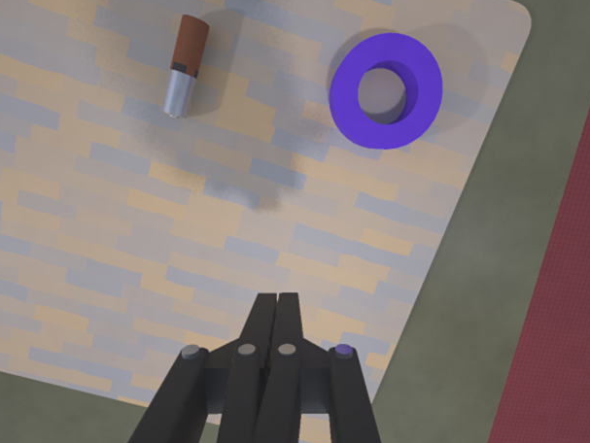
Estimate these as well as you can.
<question>Distance between the point at (15, 248) and the battery near (185, 66) please
(in cm)</question>
<answer>Just about 15.4 centimeters.</answer>
<question>Distance between the point at (448, 50) and the point at (480, 167) please
(in cm)</question>
<answer>Just about 7.2 centimeters.</answer>
<question>Distance between the point at (479, 58) and the point at (218, 276) please
(in cm)</question>
<answer>Just about 20.2 centimeters.</answer>
<question>Distance between the point at (490, 11) and the point at (399, 288) please
(in cm)</question>
<answer>Just about 16.9 centimeters.</answer>
<question>What's the camera depth reading for the battery near (185, 66) (cm)?</question>
<answer>About 18.0 centimeters.</answer>
<question>please estimate depth for the point at (448, 50)
(in cm)</question>
<answer>19.4 centimeters, roughly.</answer>
<question>Check whether the distance from the camera to the point at (479, 58) is below 26 centimeters. (Y/N)</question>
<answer>Y</answer>
